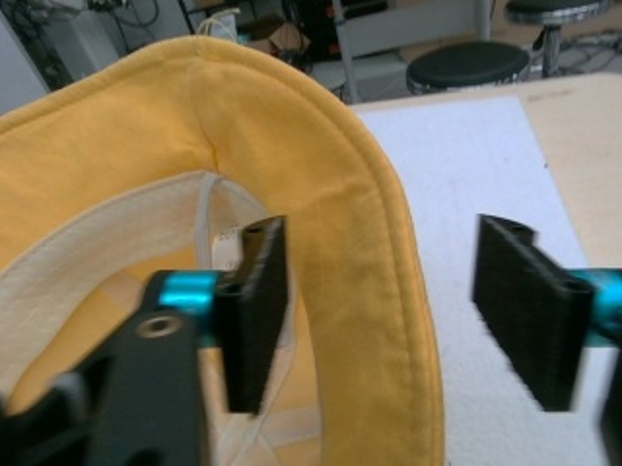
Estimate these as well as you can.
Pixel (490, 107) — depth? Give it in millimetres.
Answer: The camera is 358 millimetres from pixel (490, 107).
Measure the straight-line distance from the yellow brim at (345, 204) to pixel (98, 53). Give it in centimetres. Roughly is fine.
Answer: roughly 339 centimetres
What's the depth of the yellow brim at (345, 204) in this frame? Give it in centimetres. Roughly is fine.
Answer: That's 9 centimetres.
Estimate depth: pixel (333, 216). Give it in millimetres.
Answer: Estimated at 96 millimetres.
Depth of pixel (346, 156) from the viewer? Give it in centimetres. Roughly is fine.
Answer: 9 centimetres.
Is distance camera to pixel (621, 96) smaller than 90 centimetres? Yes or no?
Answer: Yes
